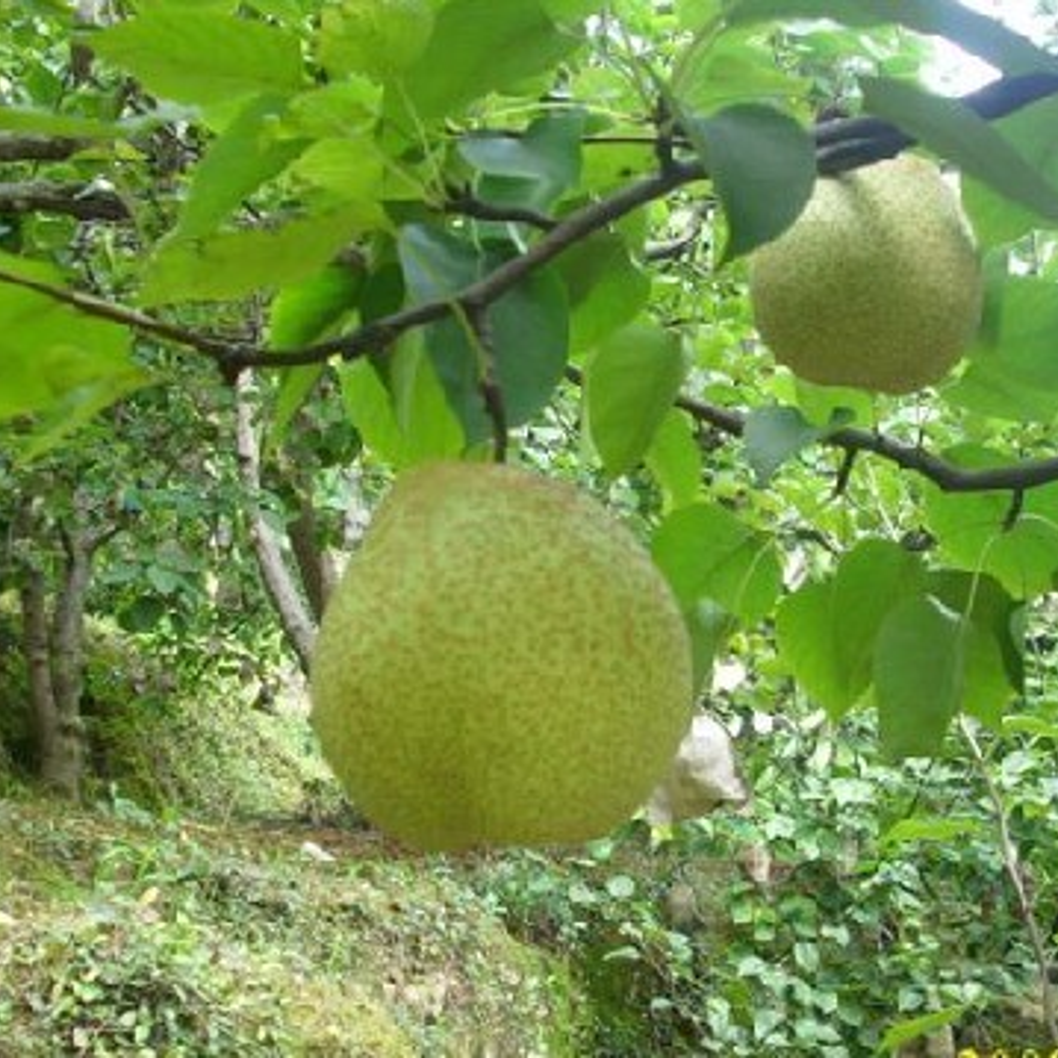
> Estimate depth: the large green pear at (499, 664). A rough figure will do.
57 centimetres
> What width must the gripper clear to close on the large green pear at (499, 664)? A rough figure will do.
9 centimetres
